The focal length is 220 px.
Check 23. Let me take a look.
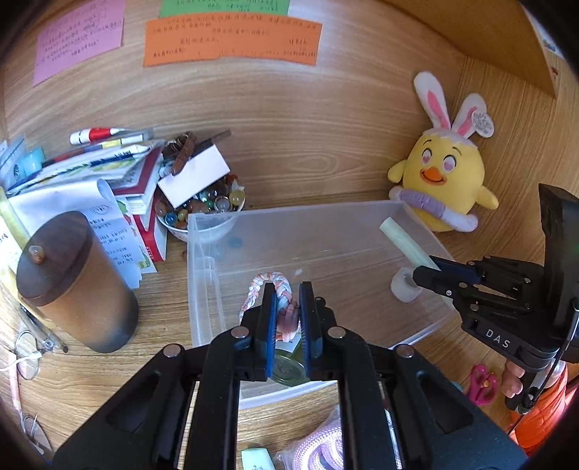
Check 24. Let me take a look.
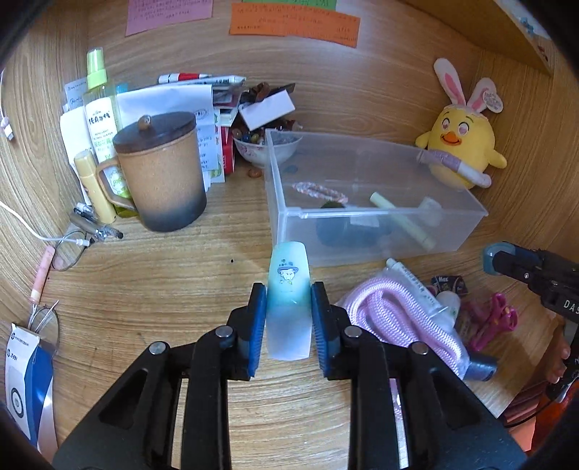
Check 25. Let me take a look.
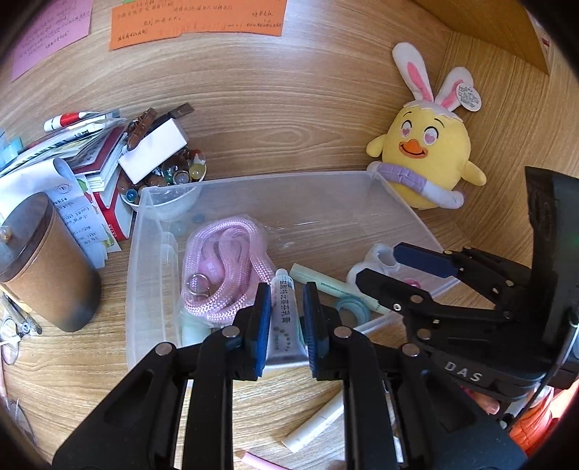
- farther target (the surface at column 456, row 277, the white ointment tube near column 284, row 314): The surface at column 456, row 277.
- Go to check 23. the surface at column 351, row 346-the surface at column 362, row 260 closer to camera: The surface at column 351, row 346.
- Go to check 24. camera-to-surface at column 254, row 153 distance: 29.3 cm.
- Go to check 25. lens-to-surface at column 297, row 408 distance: 13.7 cm.
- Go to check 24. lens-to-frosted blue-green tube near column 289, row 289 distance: 11.5 cm.
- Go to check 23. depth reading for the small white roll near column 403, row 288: 22.9 cm.
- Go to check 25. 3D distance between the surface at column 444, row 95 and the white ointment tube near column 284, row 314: 40.1 cm.
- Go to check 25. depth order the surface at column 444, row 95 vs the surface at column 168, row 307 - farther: The surface at column 444, row 95.
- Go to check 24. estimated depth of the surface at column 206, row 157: 27.1 cm.
